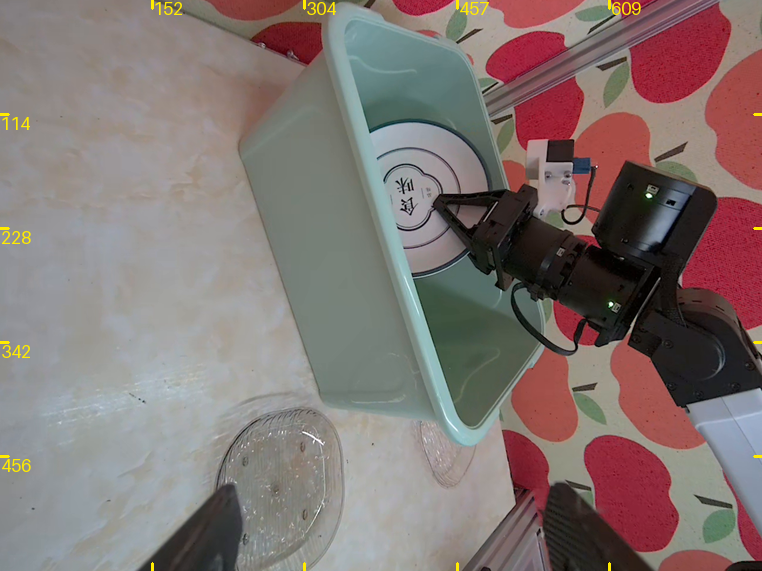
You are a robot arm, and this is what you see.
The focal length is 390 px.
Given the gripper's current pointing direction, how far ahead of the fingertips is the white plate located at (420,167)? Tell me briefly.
16.0 inches forward.
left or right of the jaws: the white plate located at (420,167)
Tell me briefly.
Right.
